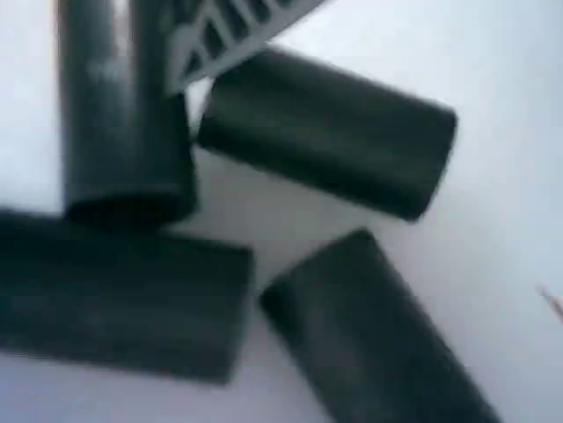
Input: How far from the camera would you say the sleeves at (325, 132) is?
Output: About 12.3 cm from the camera.
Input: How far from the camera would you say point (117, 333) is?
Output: About 11.1 cm from the camera.
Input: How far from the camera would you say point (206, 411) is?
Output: About 18.3 cm from the camera.
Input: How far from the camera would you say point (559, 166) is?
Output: About 15.9 cm from the camera.
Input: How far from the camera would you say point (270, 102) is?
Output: About 12.2 cm from the camera.
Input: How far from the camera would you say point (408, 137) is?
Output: About 12.4 cm from the camera.
